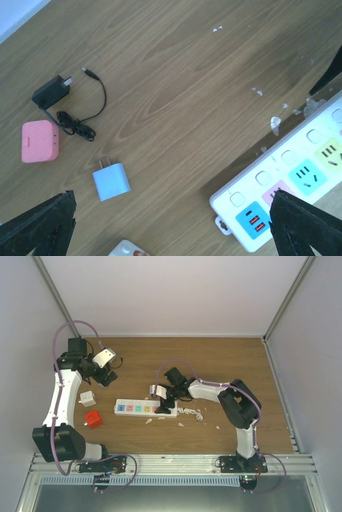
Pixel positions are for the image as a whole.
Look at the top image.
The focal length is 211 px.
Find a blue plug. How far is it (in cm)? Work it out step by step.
Position in the image: (111, 182)
Endpoints: (94, 182), (124, 172)
Size in the image = √((124 - 94)² + (182 - 172)²) = 32 px
True size ≈ 4.4 cm
Distance = focal length · true size / size in the image = 211 · 4.4 / 32 = 29.0 cm
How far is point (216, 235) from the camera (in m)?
0.286
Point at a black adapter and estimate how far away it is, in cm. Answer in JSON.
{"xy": [51, 92], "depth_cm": 31.6}
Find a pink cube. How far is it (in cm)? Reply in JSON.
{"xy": [40, 141], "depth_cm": 32.4}
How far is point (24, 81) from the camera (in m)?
0.365
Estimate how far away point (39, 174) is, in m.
0.335
